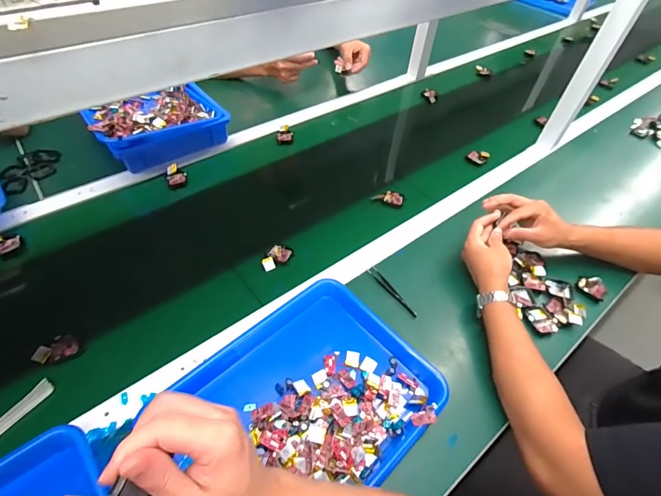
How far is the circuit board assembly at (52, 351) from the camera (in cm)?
52.1
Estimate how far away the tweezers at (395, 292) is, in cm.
61.1
